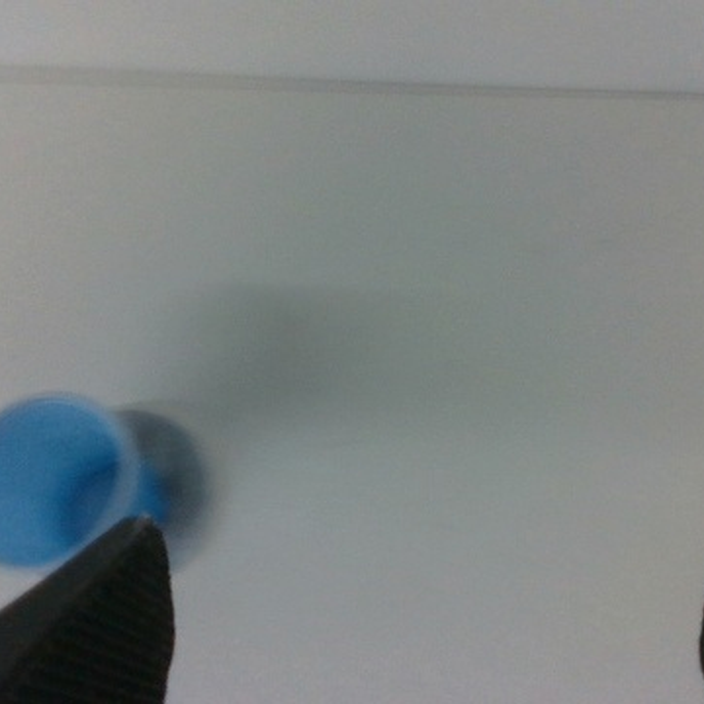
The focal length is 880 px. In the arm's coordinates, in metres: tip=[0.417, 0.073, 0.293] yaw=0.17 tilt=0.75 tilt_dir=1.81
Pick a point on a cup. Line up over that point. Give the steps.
Cup: pixel (44, 482)
Going straight down, the gripper lands at: (448, 687)
Gap right in the image ≈ -0.174 m
Gap up in the image ≈ 0.084 m
Image right, in the arm's axes = (cos(yaw), sin(yaw)) = (cos(0.17), sin(0.17)) = (0.986, 0.169)
Image up, in the arm's axes = (-sin(yaw), cos(yaw)) = (-0.169, 0.986)
Move = gap right × image right + gap up × image up = -0.174 × (0.986, 0.169) + 0.084 × (-0.169, 0.986) = (-0.186, 0.053) m
New position = tip + move = (0.417, 0.073) + (-0.186, 0.053) = (0.231, 0.126) m
Distance to move = √((-0.186)² + 0.053²) = 0.193 m
Lined up before the move (within 0.02 m)? 0.193 ≥ 0.02, so no
